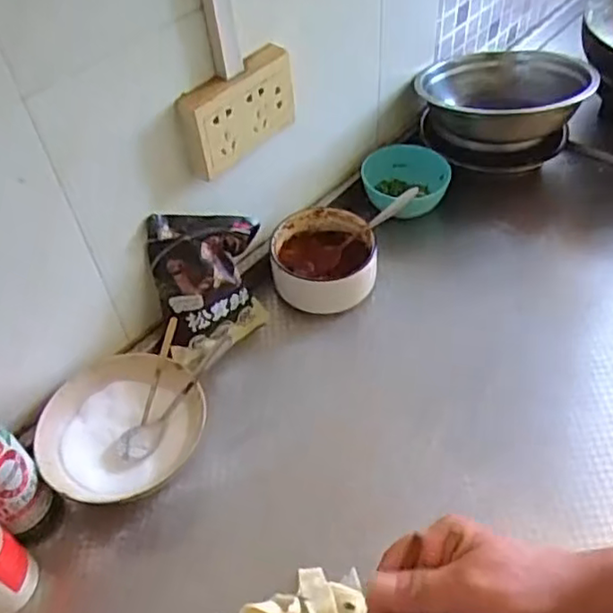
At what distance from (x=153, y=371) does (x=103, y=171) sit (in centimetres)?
20.6

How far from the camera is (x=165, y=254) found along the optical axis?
0.656 metres

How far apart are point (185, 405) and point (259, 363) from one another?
0.139m

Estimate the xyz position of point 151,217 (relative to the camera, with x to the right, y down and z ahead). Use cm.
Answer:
(-15.7, -9.0, 64.6)

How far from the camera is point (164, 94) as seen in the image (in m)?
0.600

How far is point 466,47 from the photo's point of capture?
1008mm

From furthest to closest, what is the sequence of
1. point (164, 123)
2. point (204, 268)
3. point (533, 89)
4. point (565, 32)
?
1. point (565, 32)
2. point (533, 89)
3. point (204, 268)
4. point (164, 123)

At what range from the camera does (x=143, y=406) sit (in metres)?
0.652

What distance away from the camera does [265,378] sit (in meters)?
0.739

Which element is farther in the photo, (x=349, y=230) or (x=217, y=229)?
(x=349, y=230)

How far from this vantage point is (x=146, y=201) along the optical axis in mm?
639

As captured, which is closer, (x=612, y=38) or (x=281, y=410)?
(x=281, y=410)

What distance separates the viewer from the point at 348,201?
3.123 ft

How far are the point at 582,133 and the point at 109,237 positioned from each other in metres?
0.744

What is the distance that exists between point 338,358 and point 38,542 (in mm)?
366

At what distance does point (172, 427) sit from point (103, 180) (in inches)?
9.70

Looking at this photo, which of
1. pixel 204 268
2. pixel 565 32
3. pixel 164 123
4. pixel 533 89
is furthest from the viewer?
pixel 565 32

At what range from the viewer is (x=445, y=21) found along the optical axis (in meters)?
0.919

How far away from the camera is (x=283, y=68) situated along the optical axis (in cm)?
65.1

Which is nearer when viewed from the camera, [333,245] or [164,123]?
[164,123]

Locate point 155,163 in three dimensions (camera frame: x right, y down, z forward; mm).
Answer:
(-149, -141, 631)

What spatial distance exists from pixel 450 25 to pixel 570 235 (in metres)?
0.347

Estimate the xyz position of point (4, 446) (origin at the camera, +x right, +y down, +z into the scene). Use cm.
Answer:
(-24.8, 11.5, 52.7)
